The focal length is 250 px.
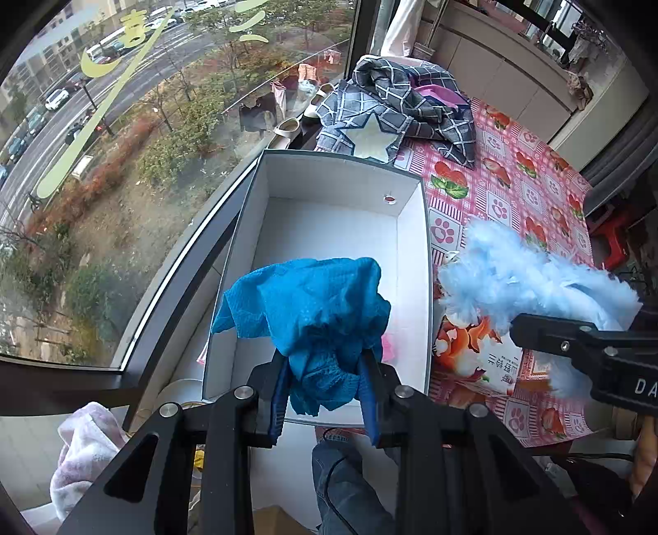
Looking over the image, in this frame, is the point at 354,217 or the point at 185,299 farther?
the point at 185,299

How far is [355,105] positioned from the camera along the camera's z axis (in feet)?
1.336

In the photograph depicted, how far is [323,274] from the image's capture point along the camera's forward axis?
0.091 metres

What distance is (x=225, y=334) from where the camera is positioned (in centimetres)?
23.9

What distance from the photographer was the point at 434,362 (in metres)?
0.250

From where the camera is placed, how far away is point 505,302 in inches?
4.20

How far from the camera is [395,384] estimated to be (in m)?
0.085

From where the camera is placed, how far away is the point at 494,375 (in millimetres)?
243

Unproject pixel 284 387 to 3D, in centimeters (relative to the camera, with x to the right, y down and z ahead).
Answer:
(-1.4, 4.0, 8.8)

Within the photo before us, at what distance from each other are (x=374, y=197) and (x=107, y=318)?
1.209 m

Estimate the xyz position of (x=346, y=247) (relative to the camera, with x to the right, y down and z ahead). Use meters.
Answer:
(0.033, -0.046, 0.345)

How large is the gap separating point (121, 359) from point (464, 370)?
870mm

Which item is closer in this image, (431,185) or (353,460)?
(431,185)

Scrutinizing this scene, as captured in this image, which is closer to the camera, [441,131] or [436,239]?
[436,239]

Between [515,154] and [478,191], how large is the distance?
292mm

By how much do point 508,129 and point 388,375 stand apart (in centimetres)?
80.0

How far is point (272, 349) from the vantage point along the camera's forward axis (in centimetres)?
29.4

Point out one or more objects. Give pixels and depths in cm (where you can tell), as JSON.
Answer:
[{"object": "crumpled blue cloth", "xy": [303, 303], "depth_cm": 8.7}, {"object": "window", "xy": [123, 165]}, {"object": "open white box", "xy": [410, 230], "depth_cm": 31.0}]
